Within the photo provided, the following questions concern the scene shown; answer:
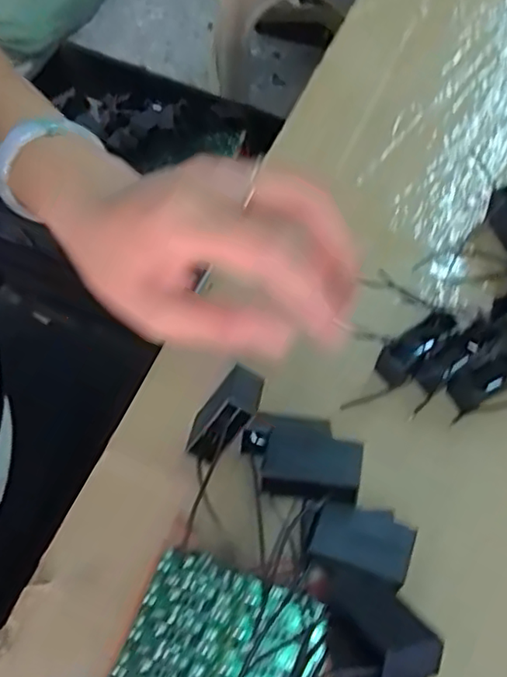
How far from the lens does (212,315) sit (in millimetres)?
269

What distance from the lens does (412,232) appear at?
15.94 inches

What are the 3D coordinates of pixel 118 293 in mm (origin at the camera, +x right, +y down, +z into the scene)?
(-59, -18, 282)

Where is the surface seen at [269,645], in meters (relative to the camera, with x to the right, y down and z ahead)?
(0.009, 0.143, 0.274)

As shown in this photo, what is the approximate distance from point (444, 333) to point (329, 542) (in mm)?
135

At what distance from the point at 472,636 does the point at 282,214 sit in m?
0.237

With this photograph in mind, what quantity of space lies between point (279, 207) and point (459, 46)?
33.3cm

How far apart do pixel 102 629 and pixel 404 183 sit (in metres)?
0.332

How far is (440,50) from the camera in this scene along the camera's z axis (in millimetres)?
476

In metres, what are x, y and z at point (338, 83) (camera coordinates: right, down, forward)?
(0.066, -0.187, 0.467)

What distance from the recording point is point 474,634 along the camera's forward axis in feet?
0.991

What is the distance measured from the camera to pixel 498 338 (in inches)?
13.27

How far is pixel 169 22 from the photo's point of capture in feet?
5.424

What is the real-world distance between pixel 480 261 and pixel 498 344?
0.260 feet

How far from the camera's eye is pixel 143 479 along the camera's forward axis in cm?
33.8

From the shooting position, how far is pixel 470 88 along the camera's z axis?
460 mm

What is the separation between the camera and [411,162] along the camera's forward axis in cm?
43.0
